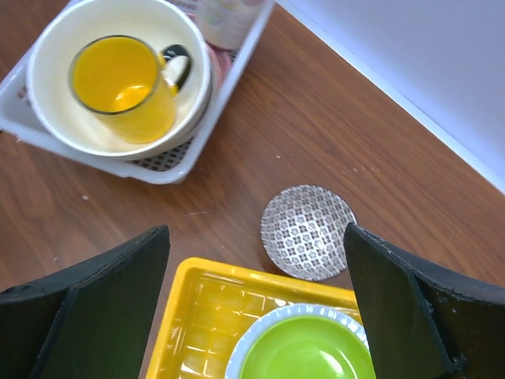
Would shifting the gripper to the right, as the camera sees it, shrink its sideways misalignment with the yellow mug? No
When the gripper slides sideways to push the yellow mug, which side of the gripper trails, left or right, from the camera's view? Right
